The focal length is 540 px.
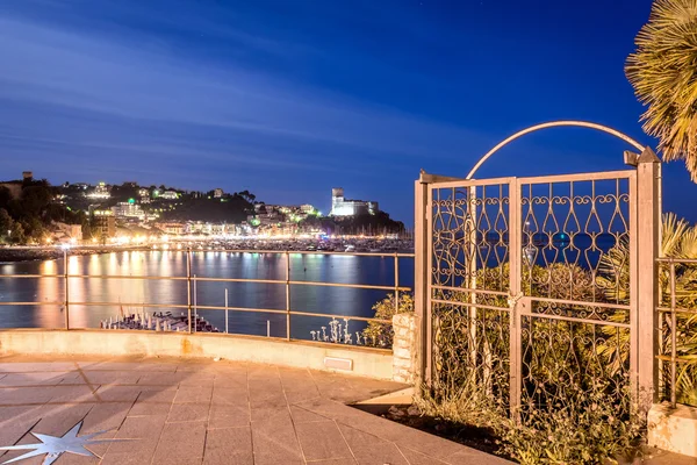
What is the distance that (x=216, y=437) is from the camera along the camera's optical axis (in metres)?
3.83

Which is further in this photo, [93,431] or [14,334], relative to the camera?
[14,334]

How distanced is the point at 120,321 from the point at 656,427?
49976 mm

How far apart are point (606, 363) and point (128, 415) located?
3989 mm

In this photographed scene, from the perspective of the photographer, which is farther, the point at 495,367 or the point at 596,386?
the point at 495,367

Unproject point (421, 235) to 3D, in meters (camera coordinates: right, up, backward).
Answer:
(0.63, -0.03, -4.70)

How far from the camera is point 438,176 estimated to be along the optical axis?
4.78m

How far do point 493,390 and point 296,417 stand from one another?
172 centimetres

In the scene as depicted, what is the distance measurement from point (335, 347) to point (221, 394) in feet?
4.31

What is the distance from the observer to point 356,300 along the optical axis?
5566cm

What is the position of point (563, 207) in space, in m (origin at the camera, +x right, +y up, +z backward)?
(1.55, 0.18, -3.87)

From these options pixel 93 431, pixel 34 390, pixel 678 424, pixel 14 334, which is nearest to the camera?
pixel 678 424

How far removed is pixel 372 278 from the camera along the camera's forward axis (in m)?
75.9

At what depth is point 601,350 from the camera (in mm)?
4449

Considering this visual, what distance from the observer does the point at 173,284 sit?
73.0m

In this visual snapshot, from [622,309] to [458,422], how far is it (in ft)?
4.91

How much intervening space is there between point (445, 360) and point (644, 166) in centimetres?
231

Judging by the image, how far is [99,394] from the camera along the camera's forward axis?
15.9 ft

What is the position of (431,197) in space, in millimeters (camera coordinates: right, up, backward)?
(724, 309, -4688)

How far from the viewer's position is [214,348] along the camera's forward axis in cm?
618

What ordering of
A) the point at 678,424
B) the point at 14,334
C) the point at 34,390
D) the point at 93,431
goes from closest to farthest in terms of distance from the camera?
the point at 678,424
the point at 93,431
the point at 34,390
the point at 14,334

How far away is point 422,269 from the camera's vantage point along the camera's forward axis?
470 cm
